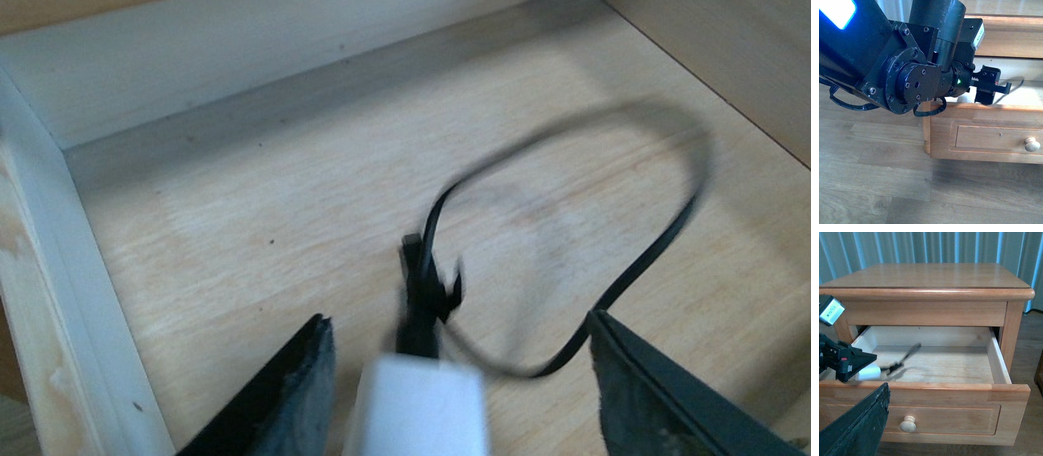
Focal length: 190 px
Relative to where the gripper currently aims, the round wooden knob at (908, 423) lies 0.070 metres to the left and 0.182 metres down.
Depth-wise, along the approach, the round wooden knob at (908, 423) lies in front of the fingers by 0.116 metres.
